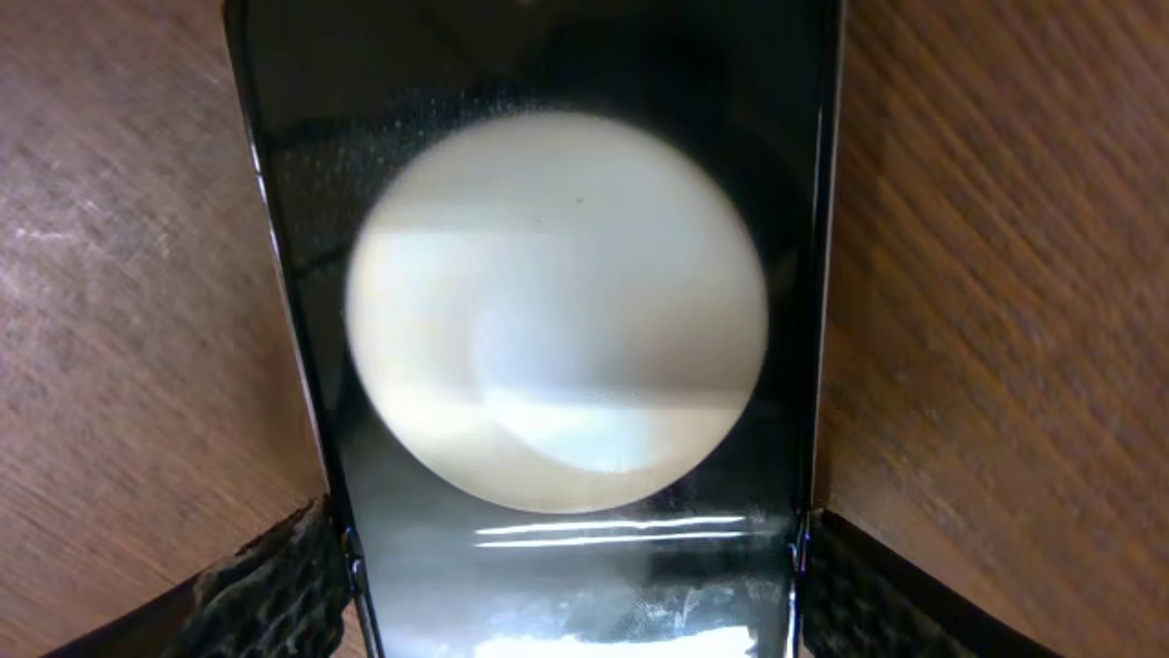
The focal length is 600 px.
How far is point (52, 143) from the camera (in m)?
0.09
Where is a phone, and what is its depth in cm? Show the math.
Position in the image: (660, 574)
Edges: (293, 329), (821, 329)
Span in pixels = 821 - 293 = 528 px
Actual span ≈ 7.8 cm
Distance from the camera = focal length * actual span / span in pixels = 600 * 7.8 / 528 = 8.9 cm
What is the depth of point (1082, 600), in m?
0.10
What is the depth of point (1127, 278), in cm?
8.7
